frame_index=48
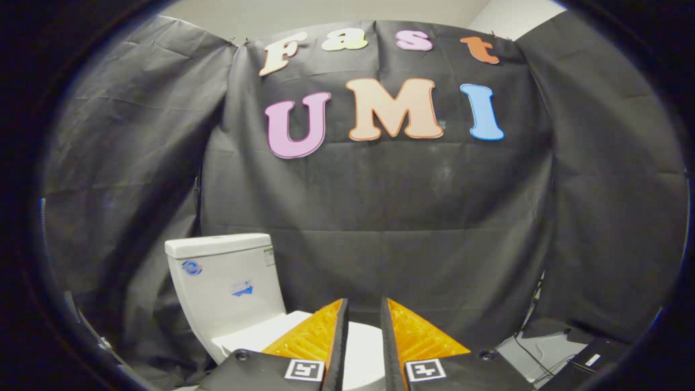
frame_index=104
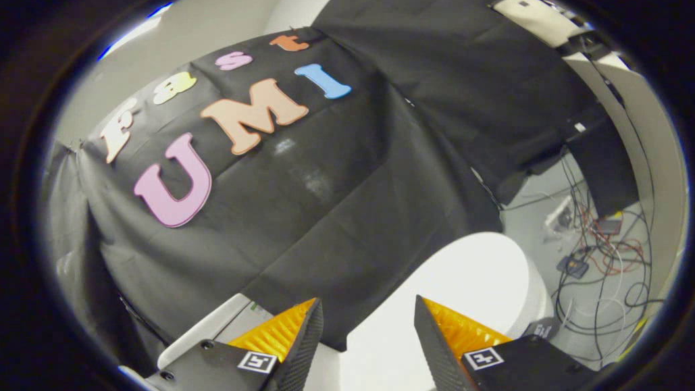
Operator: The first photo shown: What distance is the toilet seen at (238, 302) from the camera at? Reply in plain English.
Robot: Approximately 520 millimeters.
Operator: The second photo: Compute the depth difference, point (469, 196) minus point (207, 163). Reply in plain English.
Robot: I'd say 315 millimeters.
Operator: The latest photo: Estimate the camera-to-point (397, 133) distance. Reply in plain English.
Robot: Close to 957 millimeters.
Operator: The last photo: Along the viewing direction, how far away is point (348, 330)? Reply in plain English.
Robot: It's about 589 millimeters away.
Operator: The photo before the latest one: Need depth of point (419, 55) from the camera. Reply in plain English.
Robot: It's roughly 756 millimeters from the lens.
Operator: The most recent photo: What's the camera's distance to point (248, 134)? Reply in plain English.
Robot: Roughly 695 millimeters.
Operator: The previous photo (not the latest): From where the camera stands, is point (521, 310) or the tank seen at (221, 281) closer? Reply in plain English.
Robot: The tank seen at (221, 281), by the look of it.
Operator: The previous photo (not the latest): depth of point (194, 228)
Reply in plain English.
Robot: 801 millimeters.
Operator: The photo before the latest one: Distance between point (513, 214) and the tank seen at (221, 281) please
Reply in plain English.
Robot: 1052 millimeters
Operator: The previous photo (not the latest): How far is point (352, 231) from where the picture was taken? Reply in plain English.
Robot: It's roughly 793 millimeters from the lens.
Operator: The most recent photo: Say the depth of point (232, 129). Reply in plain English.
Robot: I'd say 676 millimeters.
